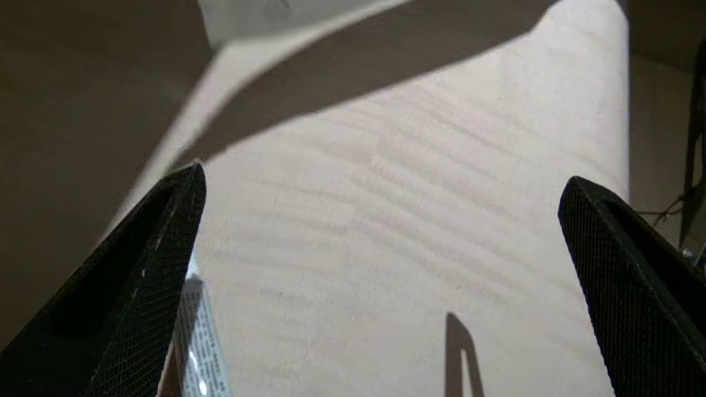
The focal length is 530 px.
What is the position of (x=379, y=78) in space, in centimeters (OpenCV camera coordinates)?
(1.2, -5.6, 24.7)

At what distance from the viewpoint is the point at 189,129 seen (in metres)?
0.211

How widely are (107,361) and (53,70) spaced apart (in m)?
0.182

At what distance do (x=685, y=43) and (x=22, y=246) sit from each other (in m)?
1.607

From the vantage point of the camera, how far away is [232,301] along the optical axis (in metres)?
0.179

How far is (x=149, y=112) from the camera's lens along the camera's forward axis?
0.691 feet

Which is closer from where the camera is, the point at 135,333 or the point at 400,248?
the point at 135,333

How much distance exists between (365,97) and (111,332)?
185 millimetres

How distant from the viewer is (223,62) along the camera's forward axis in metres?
0.233

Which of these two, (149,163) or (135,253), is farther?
(149,163)

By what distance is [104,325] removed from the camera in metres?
0.073

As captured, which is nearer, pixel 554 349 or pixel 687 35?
pixel 554 349

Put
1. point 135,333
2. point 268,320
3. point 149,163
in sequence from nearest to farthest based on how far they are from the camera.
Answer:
1. point 135,333
2. point 268,320
3. point 149,163

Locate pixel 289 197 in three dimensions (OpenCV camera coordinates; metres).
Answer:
(-0.025, -0.001, 0.205)

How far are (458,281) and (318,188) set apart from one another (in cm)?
6.5

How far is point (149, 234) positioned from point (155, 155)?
0.382 feet

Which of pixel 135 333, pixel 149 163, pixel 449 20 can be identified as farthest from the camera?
pixel 449 20

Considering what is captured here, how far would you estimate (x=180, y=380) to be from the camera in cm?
16.2

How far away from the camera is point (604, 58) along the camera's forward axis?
0.969 feet

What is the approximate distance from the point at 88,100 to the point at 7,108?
2.8 cm

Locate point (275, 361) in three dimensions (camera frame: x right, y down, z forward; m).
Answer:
(-0.026, 0.053, 0.172)

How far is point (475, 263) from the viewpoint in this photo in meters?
0.208

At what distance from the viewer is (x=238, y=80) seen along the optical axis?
9.02 inches
